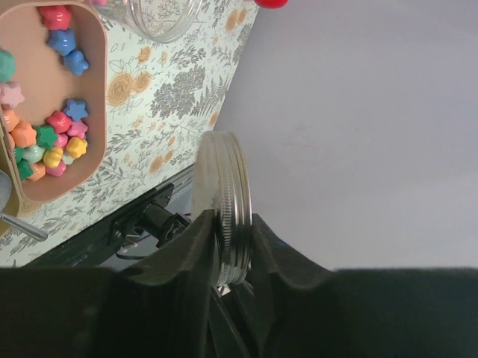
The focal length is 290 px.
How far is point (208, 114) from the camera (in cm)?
67.6
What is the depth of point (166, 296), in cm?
5.3
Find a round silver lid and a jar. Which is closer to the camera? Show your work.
Round silver lid: pixel (219, 177), depth ≈ 13.0 cm
Jar: pixel (161, 22), depth ≈ 23.1 cm
Compare the depths: 13.0 < 23.1
Closer: round silver lid
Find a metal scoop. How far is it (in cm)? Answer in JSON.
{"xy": [27, 227], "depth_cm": 27.3}
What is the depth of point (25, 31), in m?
0.23
